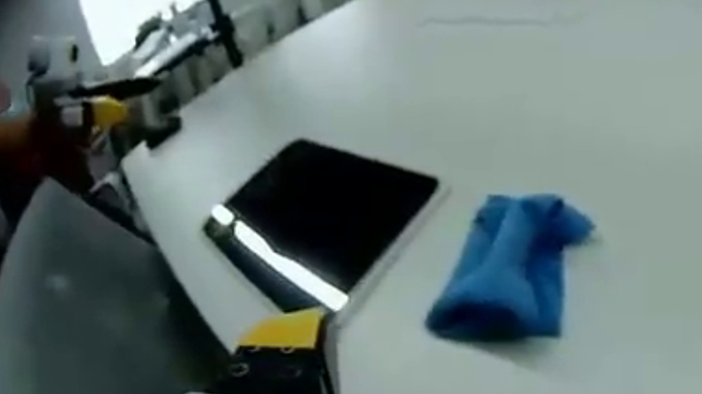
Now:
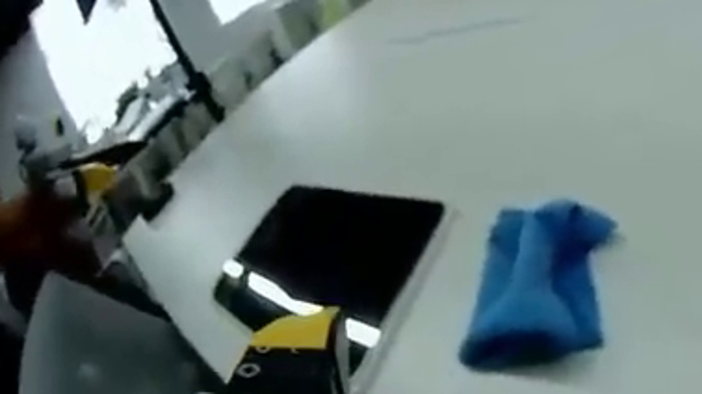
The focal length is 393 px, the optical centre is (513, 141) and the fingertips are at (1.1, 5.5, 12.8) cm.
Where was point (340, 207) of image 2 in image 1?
[340, 167]
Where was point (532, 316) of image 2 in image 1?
[501, 293]
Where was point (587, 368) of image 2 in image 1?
[545, 354]
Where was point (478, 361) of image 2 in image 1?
[443, 328]
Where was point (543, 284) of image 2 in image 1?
[516, 266]
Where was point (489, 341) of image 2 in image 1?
[456, 309]
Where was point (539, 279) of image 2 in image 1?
[514, 261]
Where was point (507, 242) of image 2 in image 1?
[490, 224]
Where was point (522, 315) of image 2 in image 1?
[492, 290]
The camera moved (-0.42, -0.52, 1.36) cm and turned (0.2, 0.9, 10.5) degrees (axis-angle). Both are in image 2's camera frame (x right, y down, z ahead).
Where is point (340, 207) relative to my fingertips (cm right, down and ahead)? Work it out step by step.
Match in image 1: (340, 167)
Lens distortion: too large to triangulate
Estimated depth ≈ 33.0 cm
Right of the camera ≈ -15.8 cm
Down from the camera ≈ 6.0 cm
Offset = (right, down, depth) − fingertips = (-15.8, 6.0, 33.0) − (1.1, 5.5, 12.8) = (-16.9, 0.5, 20.2) cm
Between the fingers? no
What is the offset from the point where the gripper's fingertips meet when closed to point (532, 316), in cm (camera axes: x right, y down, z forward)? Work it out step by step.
Match in image 1: (501, 293)
Lens distortion: too large to triangulate
Estimated depth ≈ 16.4 cm
Right of the camera ≈ 0.8 cm
Down from the camera ≈ 7.9 cm
Offset = (right, down, depth) − fingertips = (0.8, 7.9, 16.4) − (1.1, 5.5, 12.8) = (-0.3, 2.4, 3.6) cm
Between the fingers? no
